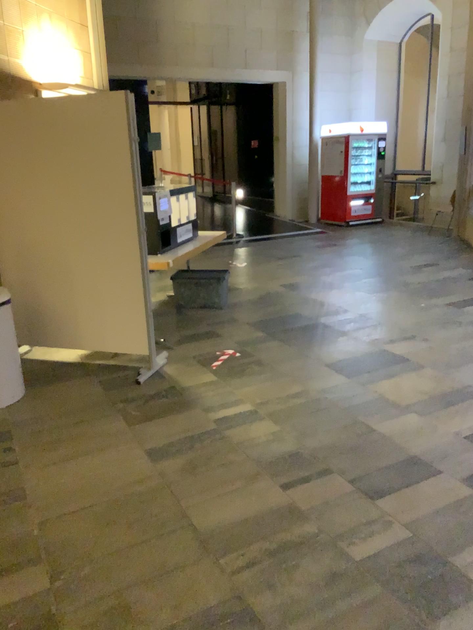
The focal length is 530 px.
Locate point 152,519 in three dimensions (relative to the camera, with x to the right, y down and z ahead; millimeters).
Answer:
(-361, 923, 2299)

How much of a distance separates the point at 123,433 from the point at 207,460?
1.91 ft

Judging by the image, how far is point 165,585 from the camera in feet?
6.35

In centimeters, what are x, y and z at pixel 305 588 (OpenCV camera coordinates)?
(25, 101, 189)

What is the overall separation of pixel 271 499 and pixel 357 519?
1.28 ft

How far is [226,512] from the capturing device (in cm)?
233

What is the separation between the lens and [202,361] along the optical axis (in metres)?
4.03

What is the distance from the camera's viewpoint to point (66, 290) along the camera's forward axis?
3926mm

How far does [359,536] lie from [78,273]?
2650mm

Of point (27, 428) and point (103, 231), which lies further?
point (103, 231)

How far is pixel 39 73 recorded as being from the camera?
467 cm

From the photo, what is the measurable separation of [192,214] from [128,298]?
56.8 inches

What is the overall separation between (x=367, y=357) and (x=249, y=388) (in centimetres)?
102

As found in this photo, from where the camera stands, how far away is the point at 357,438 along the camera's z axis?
2877 mm

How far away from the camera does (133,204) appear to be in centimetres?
355

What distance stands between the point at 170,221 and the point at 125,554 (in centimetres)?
316

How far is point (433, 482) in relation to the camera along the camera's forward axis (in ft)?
8.07

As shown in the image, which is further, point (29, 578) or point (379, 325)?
point (379, 325)

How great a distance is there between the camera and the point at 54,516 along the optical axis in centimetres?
233

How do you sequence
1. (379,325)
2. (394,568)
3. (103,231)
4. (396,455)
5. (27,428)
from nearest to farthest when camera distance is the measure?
(394,568), (396,455), (27,428), (103,231), (379,325)

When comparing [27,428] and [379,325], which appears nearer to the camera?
[27,428]

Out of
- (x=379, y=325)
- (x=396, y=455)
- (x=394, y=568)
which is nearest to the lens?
(x=394, y=568)

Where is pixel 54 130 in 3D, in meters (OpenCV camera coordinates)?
(-1.24, -1.22, 3.60)
